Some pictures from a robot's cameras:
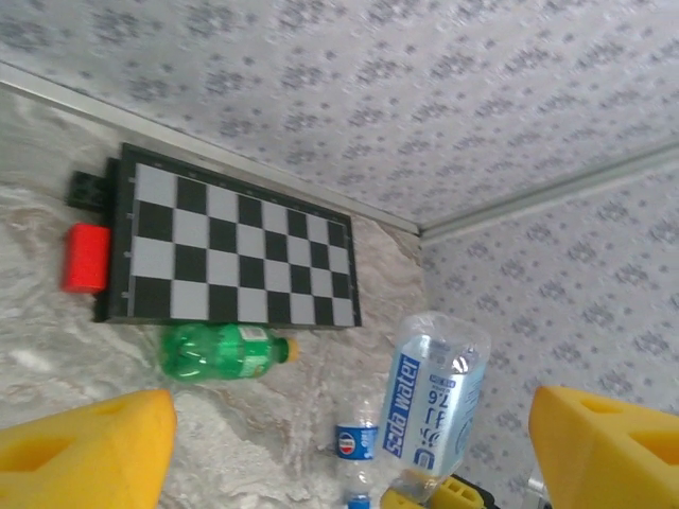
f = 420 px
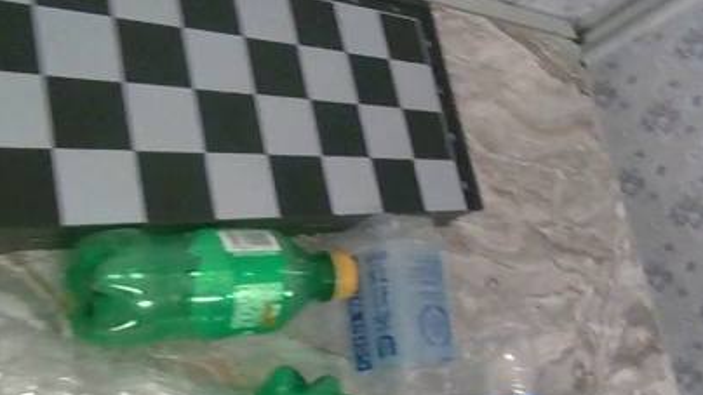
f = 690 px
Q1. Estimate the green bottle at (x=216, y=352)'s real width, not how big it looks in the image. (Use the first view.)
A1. ~5.7cm

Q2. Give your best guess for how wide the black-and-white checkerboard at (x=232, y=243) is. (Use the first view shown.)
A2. ~17.5cm

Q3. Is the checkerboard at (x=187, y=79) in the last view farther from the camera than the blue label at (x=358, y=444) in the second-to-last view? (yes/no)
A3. no

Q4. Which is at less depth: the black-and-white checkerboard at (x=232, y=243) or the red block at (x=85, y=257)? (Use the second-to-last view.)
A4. the red block

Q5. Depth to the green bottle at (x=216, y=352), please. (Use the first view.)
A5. ~42.7cm

